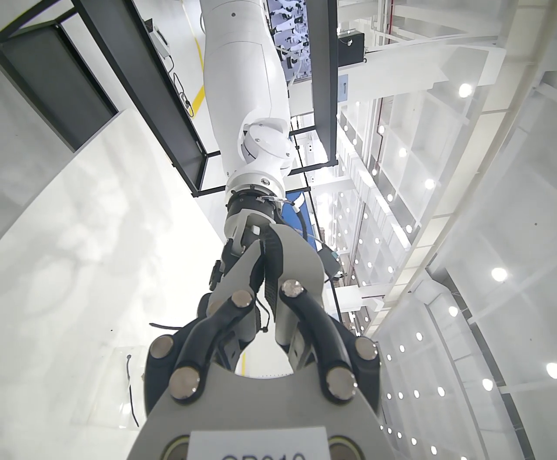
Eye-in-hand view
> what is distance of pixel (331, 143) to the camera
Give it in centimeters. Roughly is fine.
79 cm
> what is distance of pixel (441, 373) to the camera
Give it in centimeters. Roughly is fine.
315 cm
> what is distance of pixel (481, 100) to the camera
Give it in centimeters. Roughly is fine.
211 cm
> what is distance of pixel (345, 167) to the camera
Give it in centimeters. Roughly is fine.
424 cm
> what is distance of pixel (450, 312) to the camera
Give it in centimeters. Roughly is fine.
296 cm
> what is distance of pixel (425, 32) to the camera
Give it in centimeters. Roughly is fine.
250 cm
